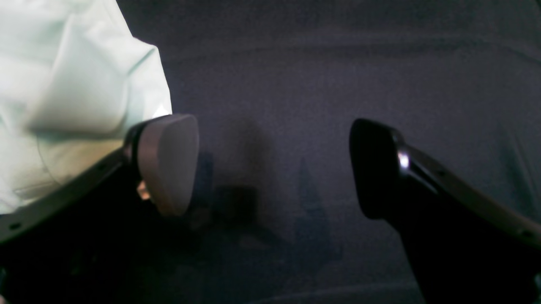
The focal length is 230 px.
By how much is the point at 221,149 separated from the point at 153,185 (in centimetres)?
12.6

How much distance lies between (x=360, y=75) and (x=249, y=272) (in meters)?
0.202

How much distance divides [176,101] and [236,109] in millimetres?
48

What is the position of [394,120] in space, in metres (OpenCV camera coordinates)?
(0.116, -0.030, 0.218)

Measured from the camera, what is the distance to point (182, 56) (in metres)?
0.185

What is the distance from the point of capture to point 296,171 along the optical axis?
207 millimetres

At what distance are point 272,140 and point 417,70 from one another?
6.06 inches

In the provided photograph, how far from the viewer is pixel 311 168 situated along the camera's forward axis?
20.9cm

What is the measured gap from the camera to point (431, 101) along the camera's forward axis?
224mm

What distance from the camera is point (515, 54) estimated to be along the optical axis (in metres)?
0.236

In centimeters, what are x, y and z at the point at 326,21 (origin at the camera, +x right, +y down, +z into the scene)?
(4.8, -11.4, 20.2)

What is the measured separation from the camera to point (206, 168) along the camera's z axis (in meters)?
0.194

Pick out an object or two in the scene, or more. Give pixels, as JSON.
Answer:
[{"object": "T-shirt", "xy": [64, 85]}]

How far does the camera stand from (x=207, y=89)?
0.623 ft

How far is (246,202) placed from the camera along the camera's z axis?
20.1cm
